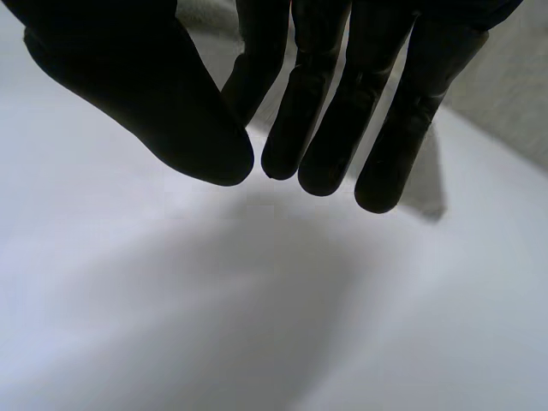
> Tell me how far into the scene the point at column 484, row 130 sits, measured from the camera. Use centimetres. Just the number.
53.2
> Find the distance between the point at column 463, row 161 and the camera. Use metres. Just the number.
0.390
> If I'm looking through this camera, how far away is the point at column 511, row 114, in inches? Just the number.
19.8
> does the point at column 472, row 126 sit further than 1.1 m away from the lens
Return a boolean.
false
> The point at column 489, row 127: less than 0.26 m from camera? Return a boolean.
false
